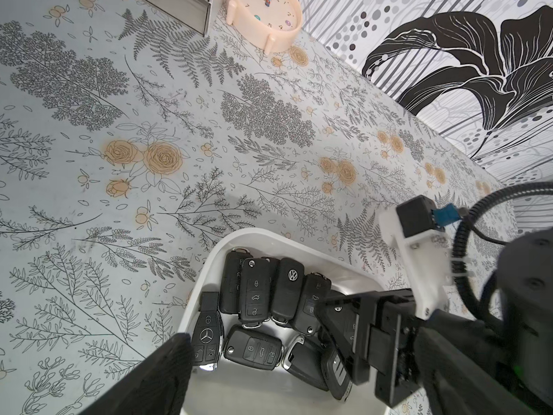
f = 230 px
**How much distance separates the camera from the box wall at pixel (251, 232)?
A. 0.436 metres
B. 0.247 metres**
B.

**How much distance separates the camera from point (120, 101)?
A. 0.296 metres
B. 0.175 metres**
A.

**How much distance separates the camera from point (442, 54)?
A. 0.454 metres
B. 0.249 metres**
A.

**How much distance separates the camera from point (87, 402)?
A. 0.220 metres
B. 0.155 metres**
A.

